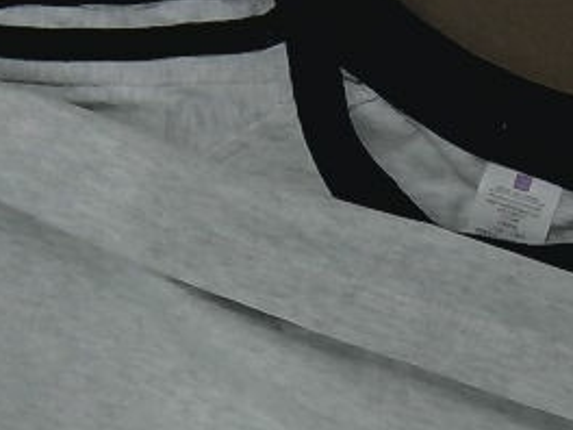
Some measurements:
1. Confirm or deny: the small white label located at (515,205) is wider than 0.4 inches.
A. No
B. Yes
B. Yes
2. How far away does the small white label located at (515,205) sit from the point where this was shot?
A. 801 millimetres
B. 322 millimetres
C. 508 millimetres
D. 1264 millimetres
B. 322 millimetres
